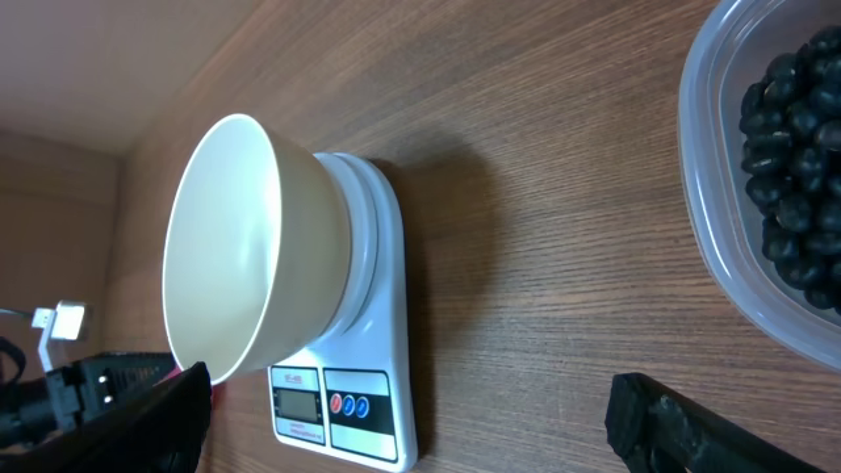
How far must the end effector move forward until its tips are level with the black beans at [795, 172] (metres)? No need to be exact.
0.05 metres
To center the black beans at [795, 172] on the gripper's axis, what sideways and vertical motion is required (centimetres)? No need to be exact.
Right 11 centimetres; up 4 centimetres
